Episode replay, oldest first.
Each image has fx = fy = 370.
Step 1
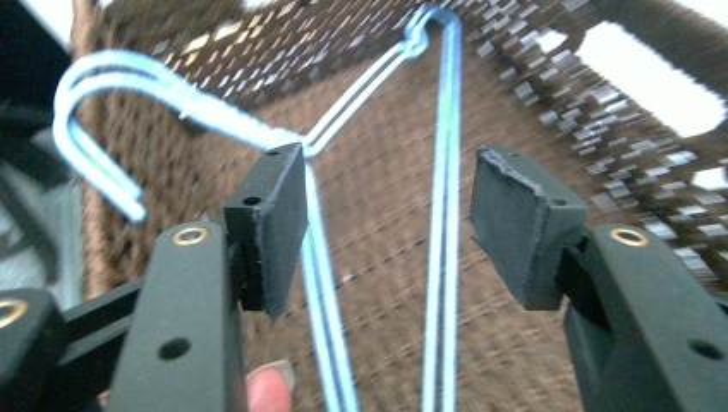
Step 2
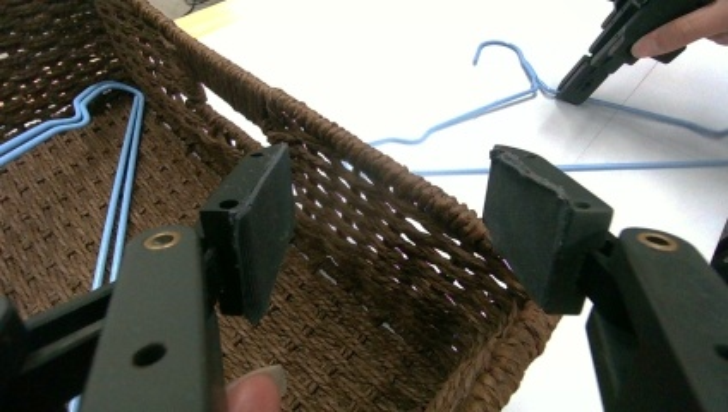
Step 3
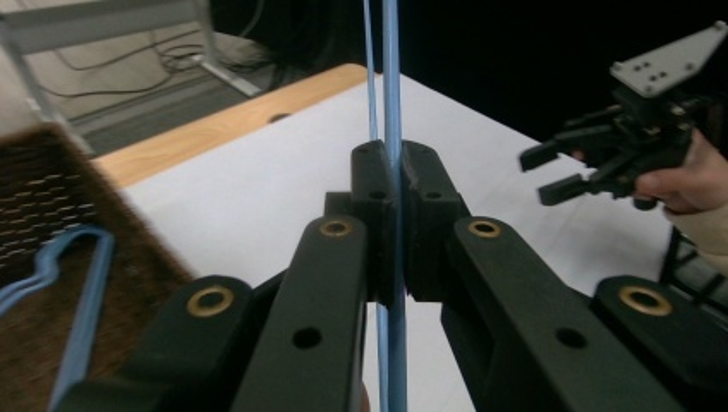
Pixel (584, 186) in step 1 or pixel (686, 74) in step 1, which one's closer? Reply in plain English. That would be pixel (686, 74) in step 1.
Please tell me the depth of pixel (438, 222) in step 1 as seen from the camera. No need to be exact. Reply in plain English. 9 inches, roughly.
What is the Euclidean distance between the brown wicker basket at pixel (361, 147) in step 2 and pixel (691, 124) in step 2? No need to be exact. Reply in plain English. It's about 14 inches.
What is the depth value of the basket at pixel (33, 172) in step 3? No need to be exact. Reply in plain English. Roughly 12 inches.
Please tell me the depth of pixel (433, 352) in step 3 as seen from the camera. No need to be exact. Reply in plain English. Maybe 13 inches.
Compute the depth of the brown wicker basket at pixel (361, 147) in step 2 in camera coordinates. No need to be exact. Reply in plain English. 6 inches from the camera.
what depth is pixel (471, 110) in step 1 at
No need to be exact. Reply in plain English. I'd estimate 11 inches.
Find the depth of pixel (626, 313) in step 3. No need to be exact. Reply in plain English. Around 2 inches.
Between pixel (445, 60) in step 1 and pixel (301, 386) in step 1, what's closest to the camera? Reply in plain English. Pixel (301, 386) in step 1, by the look of it.
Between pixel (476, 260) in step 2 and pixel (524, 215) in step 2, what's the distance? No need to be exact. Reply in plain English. Around 2 inches, point to point.
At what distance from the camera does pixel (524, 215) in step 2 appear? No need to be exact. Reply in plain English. Estimated at 4 inches.
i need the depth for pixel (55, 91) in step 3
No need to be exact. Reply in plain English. 66 inches, roughly.
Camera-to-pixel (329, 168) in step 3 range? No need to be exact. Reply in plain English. 19 inches from the camera.
